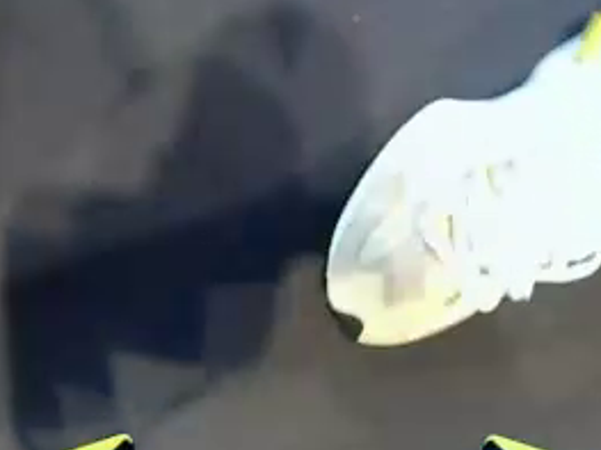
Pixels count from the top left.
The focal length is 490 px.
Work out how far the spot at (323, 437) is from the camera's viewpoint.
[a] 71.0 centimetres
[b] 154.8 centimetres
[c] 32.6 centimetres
c
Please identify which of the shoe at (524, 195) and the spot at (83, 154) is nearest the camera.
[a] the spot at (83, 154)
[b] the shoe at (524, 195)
b
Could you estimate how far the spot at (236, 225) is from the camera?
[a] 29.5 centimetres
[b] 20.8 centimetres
a
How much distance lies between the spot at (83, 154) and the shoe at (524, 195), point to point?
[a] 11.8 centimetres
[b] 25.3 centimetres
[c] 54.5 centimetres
b
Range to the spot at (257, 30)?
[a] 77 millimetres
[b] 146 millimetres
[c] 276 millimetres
c
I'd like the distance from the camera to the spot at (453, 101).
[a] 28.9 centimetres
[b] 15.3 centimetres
a
